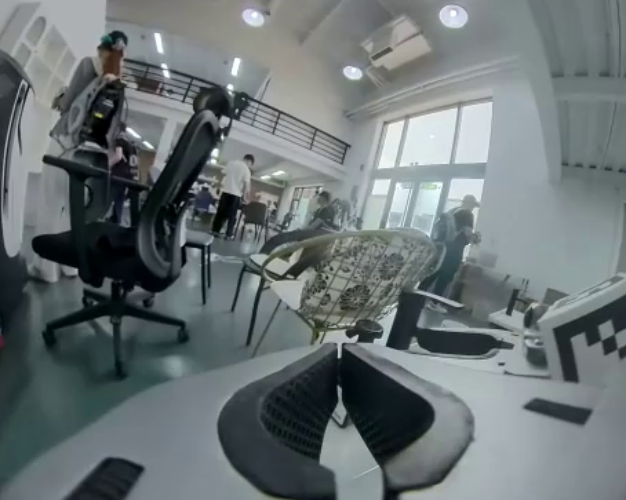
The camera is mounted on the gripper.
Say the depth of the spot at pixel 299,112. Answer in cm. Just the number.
533.6
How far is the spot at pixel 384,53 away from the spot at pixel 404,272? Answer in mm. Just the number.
5103
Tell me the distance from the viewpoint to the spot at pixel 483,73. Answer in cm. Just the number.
257.5
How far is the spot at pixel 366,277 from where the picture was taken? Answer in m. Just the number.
0.465
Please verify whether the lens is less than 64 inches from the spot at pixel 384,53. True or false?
False
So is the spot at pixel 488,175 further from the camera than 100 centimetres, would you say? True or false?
True
